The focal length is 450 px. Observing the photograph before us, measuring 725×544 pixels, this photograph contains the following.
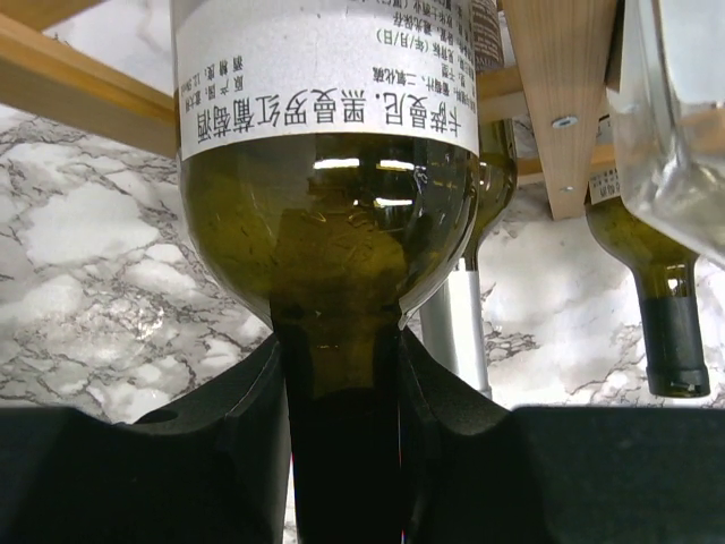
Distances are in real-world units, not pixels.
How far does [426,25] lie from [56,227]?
0.22 m

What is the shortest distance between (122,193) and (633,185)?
0.23 meters

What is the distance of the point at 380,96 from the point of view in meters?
0.08

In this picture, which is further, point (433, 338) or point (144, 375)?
point (144, 375)

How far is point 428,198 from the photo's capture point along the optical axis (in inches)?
3.56

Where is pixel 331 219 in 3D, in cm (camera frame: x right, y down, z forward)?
(-0.7, -1.1, 8.6)

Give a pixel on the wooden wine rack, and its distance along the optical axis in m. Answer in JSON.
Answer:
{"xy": [566, 102], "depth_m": 0.123}

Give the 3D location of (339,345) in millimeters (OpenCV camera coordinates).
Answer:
(-6, 16, 103)

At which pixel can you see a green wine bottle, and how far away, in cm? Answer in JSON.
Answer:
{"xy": [329, 227], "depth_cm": 8.7}

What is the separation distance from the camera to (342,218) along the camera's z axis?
3.39 inches

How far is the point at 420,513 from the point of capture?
0.08 m

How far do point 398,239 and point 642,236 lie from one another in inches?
8.51

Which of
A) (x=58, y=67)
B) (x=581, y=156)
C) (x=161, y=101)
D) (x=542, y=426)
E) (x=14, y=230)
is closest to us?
(x=542, y=426)

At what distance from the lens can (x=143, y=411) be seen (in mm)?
226

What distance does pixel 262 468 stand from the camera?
3.52 inches

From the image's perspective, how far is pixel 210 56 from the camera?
0.274 feet

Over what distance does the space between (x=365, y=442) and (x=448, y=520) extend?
47 mm

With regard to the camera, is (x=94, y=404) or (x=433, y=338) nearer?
(x=433, y=338)

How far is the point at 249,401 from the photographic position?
83 millimetres
